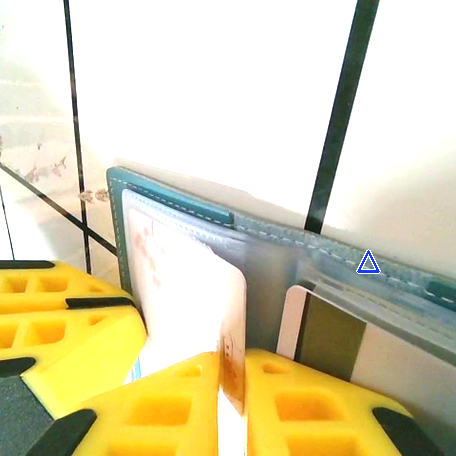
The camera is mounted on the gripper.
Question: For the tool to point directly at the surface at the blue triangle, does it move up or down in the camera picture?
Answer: up

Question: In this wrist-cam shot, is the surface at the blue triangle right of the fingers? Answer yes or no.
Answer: yes

